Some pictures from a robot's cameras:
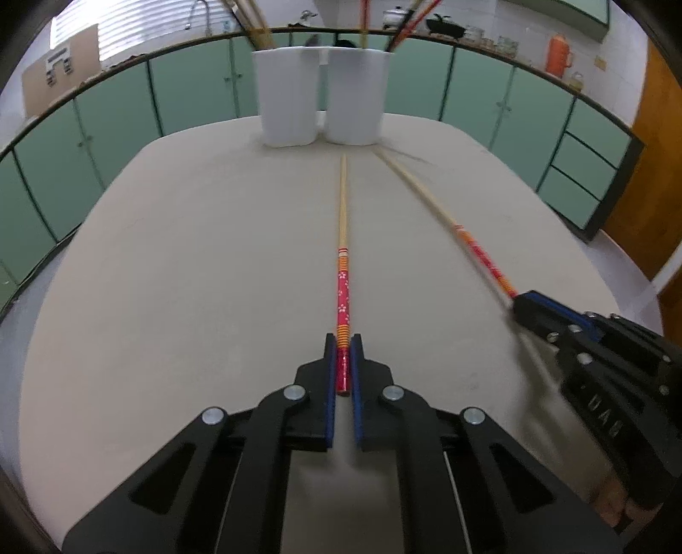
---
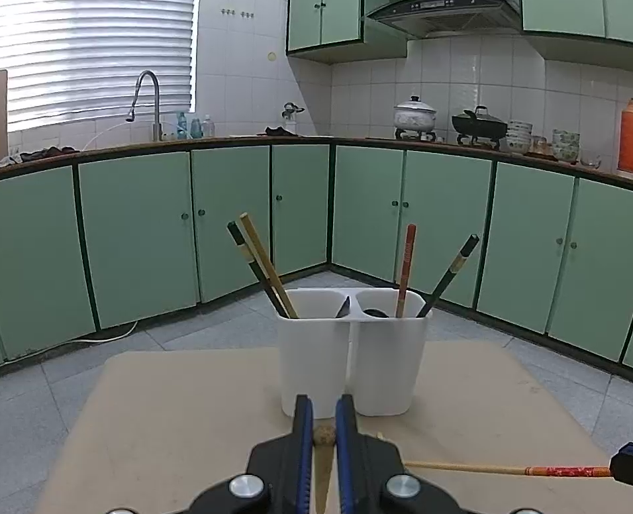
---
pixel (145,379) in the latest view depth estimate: 18.3 inches
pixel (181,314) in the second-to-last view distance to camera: 5.3 inches
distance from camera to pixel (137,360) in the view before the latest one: 4.4 inches
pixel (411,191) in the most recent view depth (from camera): 76.0 inches
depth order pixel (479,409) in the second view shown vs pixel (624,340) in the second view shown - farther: Pixel (624,340) in the second view shown
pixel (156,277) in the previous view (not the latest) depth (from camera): 5.9 inches
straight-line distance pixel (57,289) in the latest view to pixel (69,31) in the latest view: 51.7 inches
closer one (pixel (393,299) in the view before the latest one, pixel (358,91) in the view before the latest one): Pixel (393,299) in the view before the latest one
